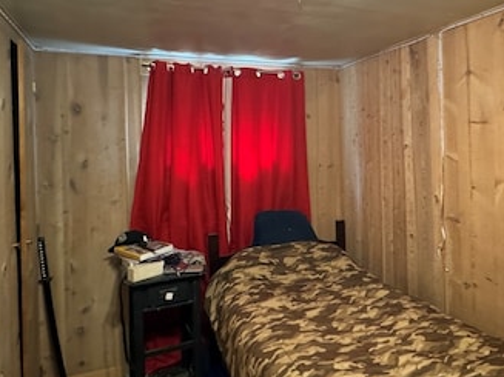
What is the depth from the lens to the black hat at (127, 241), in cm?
281.4
